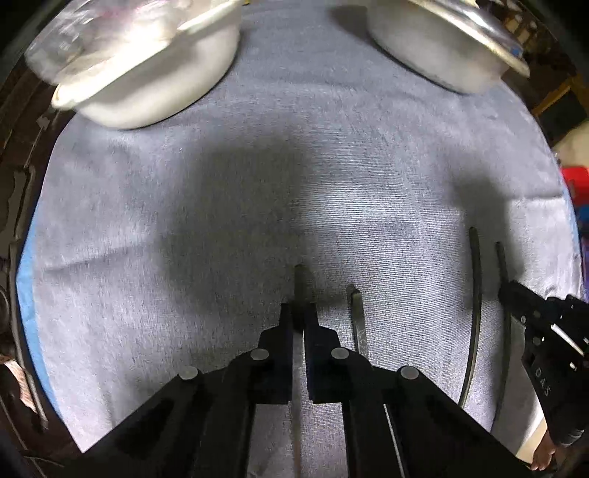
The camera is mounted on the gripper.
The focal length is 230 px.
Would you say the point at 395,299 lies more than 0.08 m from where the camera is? yes
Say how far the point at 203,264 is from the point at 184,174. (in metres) 0.063 m
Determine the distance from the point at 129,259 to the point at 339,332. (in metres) 0.144 m
